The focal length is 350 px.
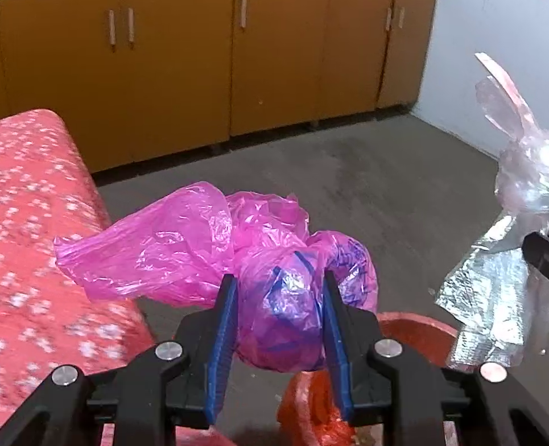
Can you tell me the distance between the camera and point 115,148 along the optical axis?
1074mm

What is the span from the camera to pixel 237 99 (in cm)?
122.9

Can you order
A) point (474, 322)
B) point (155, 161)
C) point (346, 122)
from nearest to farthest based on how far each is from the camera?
point (474, 322)
point (155, 161)
point (346, 122)

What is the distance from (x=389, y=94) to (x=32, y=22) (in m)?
1.61

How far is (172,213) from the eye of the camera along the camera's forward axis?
134 mm

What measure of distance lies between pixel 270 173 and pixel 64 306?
1105mm

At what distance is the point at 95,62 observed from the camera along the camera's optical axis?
0.87 meters

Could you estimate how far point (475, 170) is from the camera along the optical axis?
4.611 feet

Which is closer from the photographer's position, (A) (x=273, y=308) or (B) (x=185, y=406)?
(B) (x=185, y=406)

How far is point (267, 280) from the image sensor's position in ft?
0.36

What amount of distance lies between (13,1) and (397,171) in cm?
147.3

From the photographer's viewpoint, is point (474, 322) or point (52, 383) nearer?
point (52, 383)

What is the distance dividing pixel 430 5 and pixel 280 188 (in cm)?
128.9

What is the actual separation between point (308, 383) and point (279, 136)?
124.5 cm

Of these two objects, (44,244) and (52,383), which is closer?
(52,383)

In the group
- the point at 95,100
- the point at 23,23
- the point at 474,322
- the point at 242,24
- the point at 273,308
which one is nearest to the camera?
the point at 273,308

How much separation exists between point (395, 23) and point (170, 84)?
3.529 feet

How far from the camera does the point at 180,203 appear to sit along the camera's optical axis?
0.451 ft

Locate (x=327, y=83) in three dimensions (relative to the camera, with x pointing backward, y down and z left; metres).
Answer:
(-1.401, -0.595, -0.226)

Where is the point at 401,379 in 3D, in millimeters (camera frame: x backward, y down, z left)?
(-66, 34, -27)

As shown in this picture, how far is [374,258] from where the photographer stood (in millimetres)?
955

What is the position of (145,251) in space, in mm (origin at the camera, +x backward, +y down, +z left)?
(-123, 11, 47)

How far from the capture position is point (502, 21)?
46.78 inches
